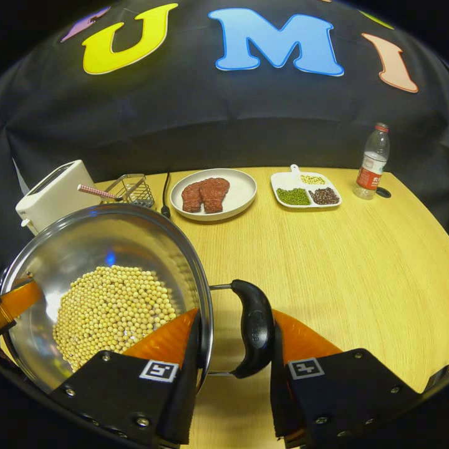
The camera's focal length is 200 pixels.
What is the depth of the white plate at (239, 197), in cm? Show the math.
Physical span ~ 21.0 cm
Opposite edges: (170, 201), (256, 187)
Span in the image = sqrt((256 - 170)**2 + (201 - 187)**2) = 87 px
Distance = focal length * physical span / span in the image = 200 * 21.0 / 87 = 48.3 cm
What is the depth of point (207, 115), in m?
0.468
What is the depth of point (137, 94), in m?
0.404
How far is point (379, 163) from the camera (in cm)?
35.0
